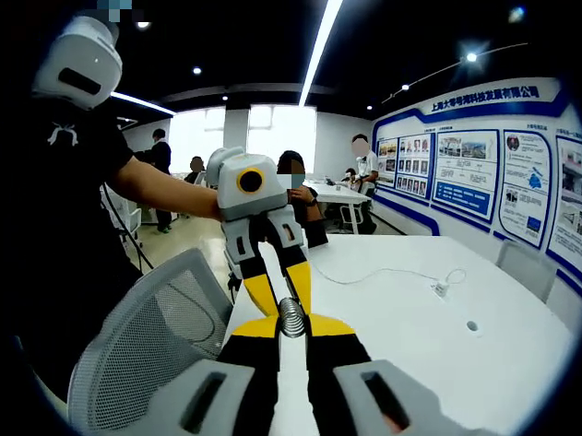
(1) If I drew a straight line from the spot at pixel (382, 299) to the spot at pixel (195, 93), how long would it be? (in meters)
Solution: My estimate is 5.07 meters.
(2) How far is the spot at pixel (230, 187) from where the picture was taken? (in meters)
Solution: I'd estimate 0.19 meters.
(3) Of the spot at pixel (195, 93) and the spot at pixel (440, 115), which one is farther from the camera?
Solution: I'd go with the spot at pixel (195, 93).
(4) How far does the camera sit from the spot at pixel (263, 88)? (in meters)
Solution: I'd estimate 3.53 meters.
(5) How far apart, point to point, are the spot at pixel (230, 187) and the spot at pixel (440, 115)? (in meters)
Solution: 3.29 meters or so.
